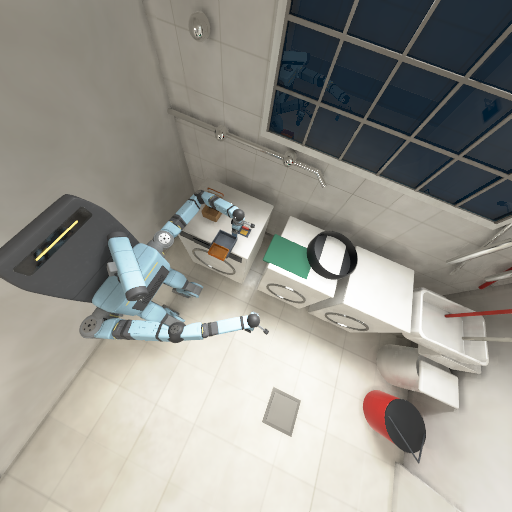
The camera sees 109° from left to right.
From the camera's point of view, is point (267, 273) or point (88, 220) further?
point (267, 273)

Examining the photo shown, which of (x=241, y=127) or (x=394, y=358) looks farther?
(x=394, y=358)

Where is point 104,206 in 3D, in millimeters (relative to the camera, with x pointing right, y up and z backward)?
(-1130, 369, -1361)

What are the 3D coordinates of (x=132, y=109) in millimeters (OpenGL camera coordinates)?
(-849, 1007, -1255)

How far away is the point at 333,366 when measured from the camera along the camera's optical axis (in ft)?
6.919

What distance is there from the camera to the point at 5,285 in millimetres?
1015

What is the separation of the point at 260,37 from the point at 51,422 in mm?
3364

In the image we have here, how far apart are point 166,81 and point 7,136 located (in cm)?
106.5

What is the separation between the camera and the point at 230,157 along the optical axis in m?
1.739

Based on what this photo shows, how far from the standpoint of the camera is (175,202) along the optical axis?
216.8 centimetres

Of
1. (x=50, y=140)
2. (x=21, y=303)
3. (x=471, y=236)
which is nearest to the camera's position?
(x=50, y=140)

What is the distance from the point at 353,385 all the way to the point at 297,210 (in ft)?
6.755

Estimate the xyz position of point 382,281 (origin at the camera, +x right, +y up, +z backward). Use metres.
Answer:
(1.150, -0.232, -1.659)

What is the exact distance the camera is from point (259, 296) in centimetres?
232.4

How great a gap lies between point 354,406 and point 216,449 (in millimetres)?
1478

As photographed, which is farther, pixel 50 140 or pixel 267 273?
pixel 267 273

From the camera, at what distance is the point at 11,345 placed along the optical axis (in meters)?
1.169

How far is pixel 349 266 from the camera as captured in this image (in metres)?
1.688

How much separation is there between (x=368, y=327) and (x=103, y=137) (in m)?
2.615

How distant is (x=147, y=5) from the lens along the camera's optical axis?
41.59 inches

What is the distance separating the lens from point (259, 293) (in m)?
2.338

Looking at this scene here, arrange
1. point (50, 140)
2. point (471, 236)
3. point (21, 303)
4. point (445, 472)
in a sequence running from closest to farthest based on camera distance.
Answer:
point (50, 140) → point (21, 303) → point (471, 236) → point (445, 472)

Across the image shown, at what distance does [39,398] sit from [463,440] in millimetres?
3558
